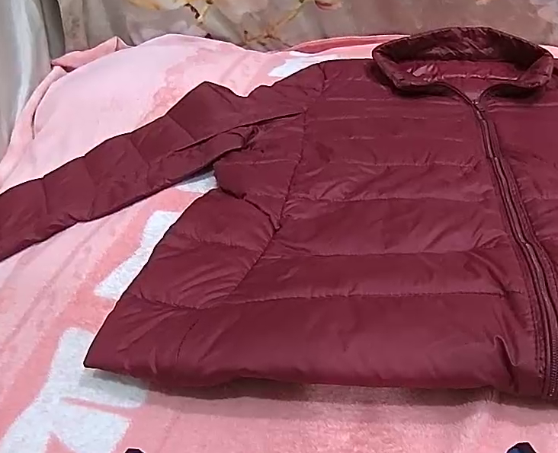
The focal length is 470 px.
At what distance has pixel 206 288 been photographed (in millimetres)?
293

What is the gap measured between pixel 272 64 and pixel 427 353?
0.616 metres

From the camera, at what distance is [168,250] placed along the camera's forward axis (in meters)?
0.332

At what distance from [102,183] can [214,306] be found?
287 mm

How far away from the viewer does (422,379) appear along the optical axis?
0.649 ft

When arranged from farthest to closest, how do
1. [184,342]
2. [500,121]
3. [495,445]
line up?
1. [500,121]
2. [184,342]
3. [495,445]

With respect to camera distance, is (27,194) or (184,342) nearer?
(184,342)

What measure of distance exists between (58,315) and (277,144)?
0.851 ft

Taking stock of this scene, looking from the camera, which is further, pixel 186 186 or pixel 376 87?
pixel 376 87

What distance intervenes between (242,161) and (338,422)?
279mm

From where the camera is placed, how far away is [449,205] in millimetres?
328

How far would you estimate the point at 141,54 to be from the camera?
721 mm

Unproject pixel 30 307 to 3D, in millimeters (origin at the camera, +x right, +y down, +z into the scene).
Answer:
(-207, 57, 349)

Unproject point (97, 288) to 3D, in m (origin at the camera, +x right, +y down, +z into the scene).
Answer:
(-0.144, 0.043, 0.351)

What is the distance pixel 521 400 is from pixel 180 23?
80.9cm

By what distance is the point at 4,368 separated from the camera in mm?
297

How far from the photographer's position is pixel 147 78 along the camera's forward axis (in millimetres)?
656

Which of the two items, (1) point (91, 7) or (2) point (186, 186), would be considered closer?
(2) point (186, 186)

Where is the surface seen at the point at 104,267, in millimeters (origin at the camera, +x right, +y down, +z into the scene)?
(-145, 29, 374)

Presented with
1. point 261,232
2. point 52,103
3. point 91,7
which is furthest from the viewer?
point 91,7

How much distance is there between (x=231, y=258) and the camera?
1.048ft

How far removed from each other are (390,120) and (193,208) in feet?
0.770

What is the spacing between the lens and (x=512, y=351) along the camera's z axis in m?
0.193
